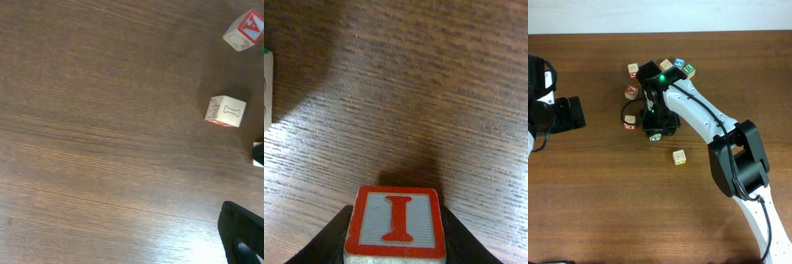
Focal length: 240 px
TCP correction for the cube @ (247, 30): right by 166 mm; up by 58 mm
depth reading for the cube @ (247, 30): 273 mm
